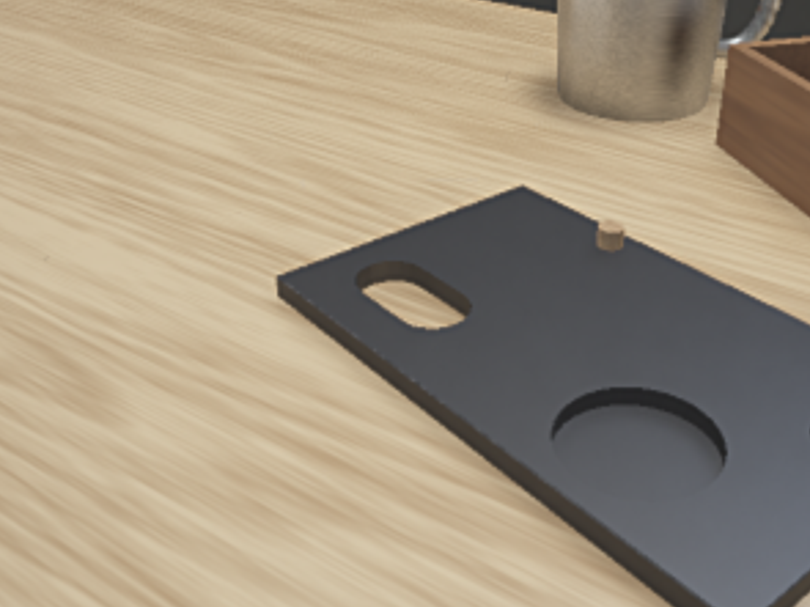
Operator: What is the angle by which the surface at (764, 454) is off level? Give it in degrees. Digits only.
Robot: 0
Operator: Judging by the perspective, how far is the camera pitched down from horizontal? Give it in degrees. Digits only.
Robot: 32
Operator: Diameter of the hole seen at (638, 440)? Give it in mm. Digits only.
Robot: 45
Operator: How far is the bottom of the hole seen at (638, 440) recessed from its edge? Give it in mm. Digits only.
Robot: 6
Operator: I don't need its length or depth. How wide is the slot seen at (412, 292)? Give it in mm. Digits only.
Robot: 24
